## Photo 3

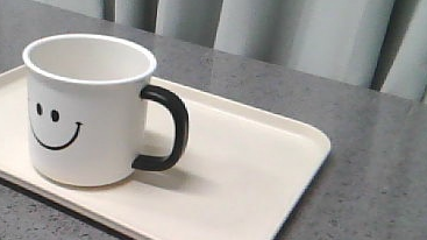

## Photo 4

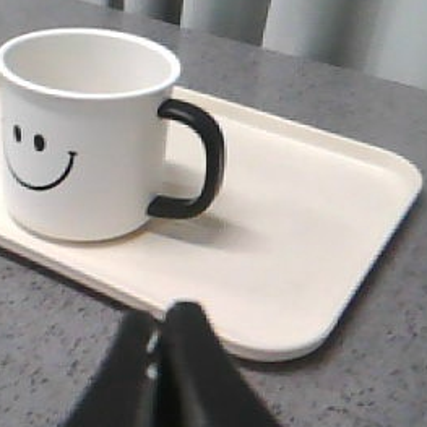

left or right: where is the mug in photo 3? left
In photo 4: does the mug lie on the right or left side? left
